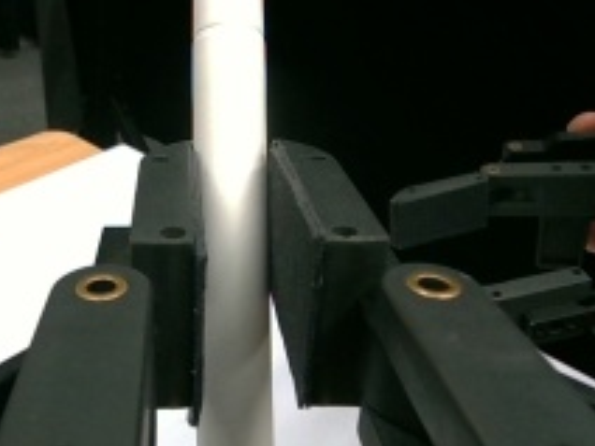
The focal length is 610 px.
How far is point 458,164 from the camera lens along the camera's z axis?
0.850 meters

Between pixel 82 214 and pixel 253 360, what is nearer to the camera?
pixel 253 360

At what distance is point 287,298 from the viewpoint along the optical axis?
0.308ft

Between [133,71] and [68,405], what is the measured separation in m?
1.396

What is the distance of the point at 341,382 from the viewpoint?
88mm

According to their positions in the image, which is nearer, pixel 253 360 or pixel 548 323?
pixel 253 360

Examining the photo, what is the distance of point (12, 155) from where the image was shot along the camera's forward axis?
1.805 ft

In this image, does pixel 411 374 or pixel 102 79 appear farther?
pixel 102 79

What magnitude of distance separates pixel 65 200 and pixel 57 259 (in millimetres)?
79

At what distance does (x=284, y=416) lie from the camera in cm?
34.4

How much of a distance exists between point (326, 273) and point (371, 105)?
841mm

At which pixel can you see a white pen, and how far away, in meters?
(231, 234), 0.100 meters

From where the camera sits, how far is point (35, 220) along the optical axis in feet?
1.449

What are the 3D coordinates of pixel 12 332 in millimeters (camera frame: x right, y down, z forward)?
(-173, 67, 347)

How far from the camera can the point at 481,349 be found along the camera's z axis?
67 millimetres

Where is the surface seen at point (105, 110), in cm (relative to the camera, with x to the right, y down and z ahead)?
(-46.9, -27.5, 143.4)

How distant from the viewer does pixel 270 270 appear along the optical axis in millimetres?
103

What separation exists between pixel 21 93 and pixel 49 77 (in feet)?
2.610
